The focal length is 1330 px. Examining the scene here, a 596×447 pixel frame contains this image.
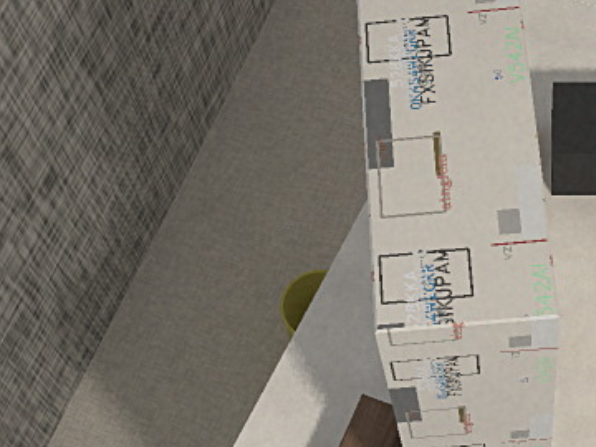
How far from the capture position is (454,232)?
380 mm

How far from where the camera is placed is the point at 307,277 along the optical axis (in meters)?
1.309

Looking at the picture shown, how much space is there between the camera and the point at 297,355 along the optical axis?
26.36 inches

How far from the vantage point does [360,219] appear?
0.700m

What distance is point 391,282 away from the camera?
375 millimetres

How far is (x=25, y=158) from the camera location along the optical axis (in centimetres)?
115.3

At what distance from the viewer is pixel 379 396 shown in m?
0.653
